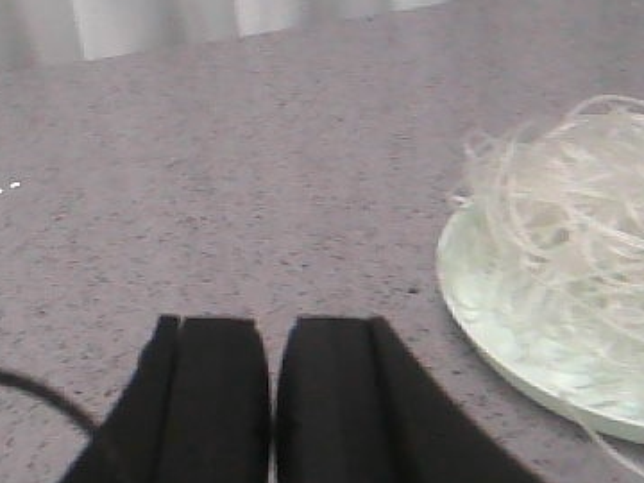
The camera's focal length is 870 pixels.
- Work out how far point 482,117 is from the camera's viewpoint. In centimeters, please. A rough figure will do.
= 56
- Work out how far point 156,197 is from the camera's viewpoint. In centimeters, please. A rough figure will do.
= 52
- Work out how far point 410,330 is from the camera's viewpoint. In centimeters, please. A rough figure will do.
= 41
